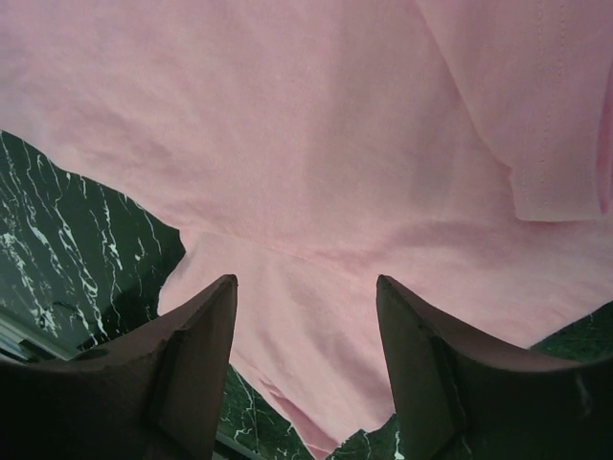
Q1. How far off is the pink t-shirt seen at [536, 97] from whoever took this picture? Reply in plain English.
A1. I'd say 0.137 meters.

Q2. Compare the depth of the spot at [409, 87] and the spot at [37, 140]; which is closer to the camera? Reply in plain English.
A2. The spot at [409, 87] is closest.

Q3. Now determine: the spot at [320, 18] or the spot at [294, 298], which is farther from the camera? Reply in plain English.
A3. That would be the spot at [294, 298].

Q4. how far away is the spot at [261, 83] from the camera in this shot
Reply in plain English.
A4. Looks like 0.187 meters.

